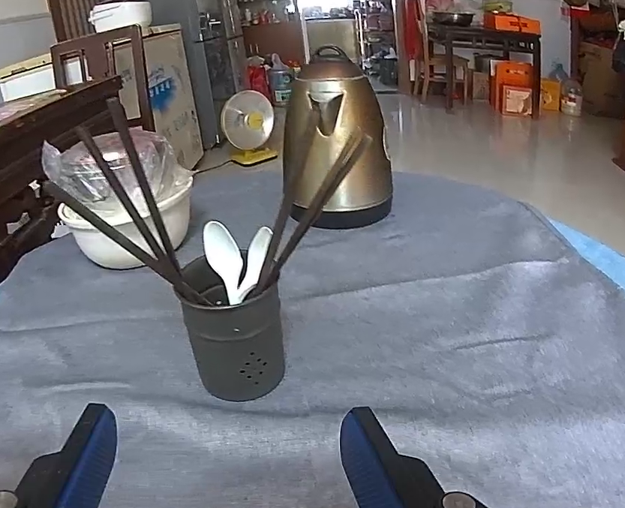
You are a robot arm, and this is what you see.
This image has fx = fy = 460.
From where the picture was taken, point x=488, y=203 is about 67 centimetres away.
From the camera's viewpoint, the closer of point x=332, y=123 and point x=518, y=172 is point x=332, y=123.
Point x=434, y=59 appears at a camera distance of 404 centimetres.
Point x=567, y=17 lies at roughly 385 centimetres from the camera.
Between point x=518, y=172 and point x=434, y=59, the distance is 206 centimetres.
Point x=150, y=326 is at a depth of 45 centimetres.
